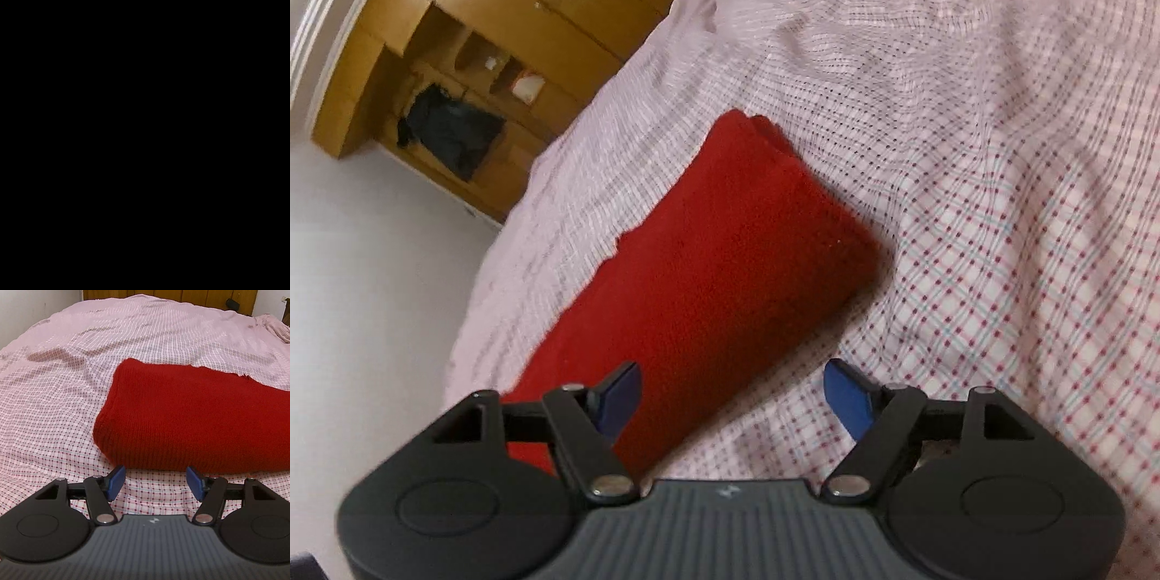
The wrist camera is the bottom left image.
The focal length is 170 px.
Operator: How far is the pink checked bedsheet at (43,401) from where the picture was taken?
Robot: Estimated at 262 millimeters.
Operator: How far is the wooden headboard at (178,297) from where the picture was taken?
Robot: Estimated at 1869 millimeters.
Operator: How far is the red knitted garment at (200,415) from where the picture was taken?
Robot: Estimated at 209 millimeters.
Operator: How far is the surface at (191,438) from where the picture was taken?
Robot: Estimated at 178 millimeters.
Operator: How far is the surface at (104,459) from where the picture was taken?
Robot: Estimated at 192 millimeters.
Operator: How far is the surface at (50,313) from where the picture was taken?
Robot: Estimated at 1713 millimeters.
